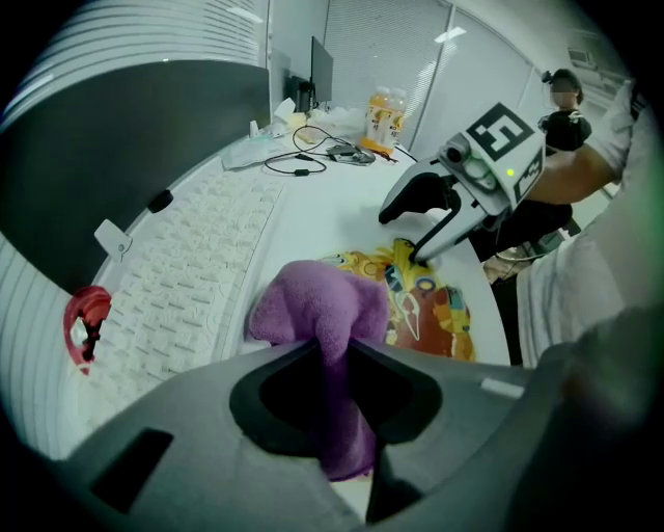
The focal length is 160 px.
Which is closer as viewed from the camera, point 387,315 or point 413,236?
point 387,315

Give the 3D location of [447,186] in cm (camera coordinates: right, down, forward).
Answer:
(14.0, -9.3, 15.3)

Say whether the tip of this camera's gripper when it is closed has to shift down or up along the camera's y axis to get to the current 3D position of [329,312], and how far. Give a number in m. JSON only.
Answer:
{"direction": "up", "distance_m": 0.020}

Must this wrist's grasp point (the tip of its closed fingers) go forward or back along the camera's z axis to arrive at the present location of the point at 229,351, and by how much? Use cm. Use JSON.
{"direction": "back", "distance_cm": 1.9}

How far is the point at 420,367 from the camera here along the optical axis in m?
0.054

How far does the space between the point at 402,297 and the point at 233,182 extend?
261 mm

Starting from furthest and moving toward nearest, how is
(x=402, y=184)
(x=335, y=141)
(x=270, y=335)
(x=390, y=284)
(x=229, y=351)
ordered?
(x=335, y=141)
(x=402, y=184)
(x=390, y=284)
(x=270, y=335)
(x=229, y=351)

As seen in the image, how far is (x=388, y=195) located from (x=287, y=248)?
0.153 metres

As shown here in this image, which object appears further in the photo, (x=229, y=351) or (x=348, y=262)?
(x=348, y=262)

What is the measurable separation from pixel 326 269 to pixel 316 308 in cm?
3.2

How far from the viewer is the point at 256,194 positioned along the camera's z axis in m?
0.181

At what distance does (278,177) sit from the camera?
266 millimetres

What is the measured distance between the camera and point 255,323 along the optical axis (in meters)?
0.113

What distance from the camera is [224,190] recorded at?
0.559ft

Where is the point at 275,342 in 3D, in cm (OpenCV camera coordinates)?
(-4.5, 6.3, 11.2)

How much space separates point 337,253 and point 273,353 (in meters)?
0.126

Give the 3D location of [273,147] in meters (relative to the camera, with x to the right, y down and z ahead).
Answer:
(-0.152, -0.300, 0.337)

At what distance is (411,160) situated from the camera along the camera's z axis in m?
0.428

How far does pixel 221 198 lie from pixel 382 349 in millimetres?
222

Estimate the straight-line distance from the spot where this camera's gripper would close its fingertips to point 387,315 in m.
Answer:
0.042

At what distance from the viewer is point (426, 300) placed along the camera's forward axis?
154 mm

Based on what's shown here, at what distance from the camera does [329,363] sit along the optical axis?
3.56 inches

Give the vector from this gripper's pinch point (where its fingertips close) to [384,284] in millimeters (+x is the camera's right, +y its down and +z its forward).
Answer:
(48, -31, 51)

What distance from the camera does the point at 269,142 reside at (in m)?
0.353

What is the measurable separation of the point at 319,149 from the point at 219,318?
0.447 meters

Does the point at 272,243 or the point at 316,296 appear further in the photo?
the point at 272,243

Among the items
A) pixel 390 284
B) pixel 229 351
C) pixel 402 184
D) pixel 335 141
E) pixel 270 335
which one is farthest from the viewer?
pixel 335 141
